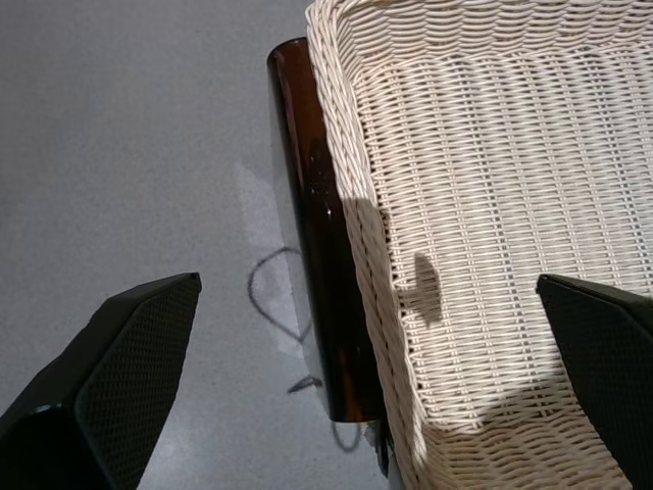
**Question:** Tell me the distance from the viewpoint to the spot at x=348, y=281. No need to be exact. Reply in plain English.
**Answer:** That's 27 cm.

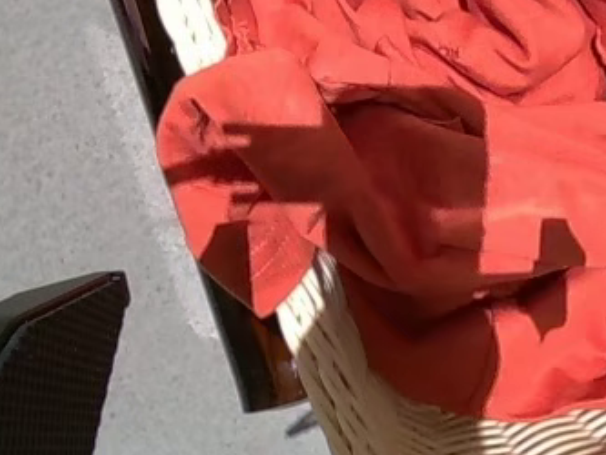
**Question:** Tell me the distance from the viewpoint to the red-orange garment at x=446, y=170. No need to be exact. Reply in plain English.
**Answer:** That's 22 cm.

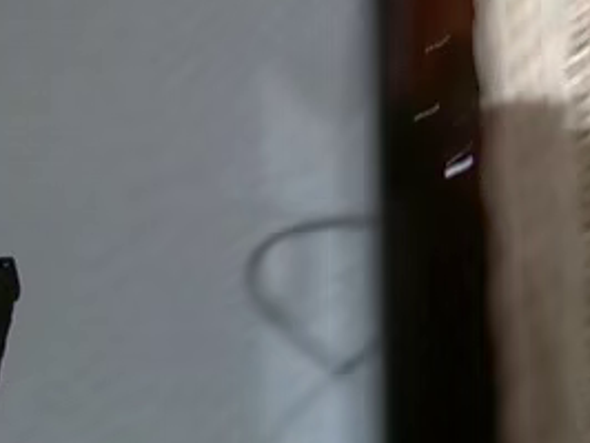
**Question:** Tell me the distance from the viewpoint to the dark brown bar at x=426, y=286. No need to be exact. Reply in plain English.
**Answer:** That's 23 cm.

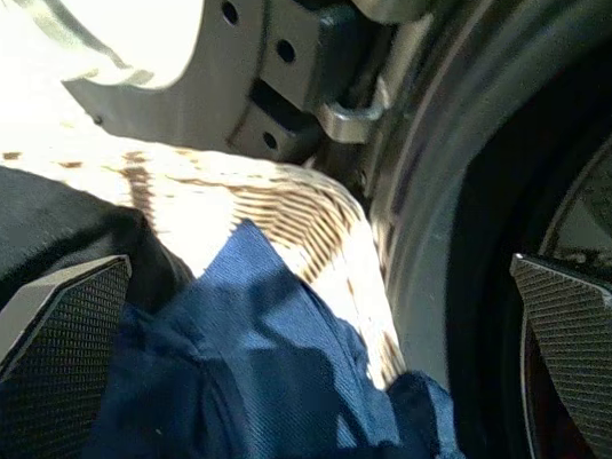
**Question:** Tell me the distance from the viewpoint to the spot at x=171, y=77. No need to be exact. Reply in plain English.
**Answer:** That's 21 cm.

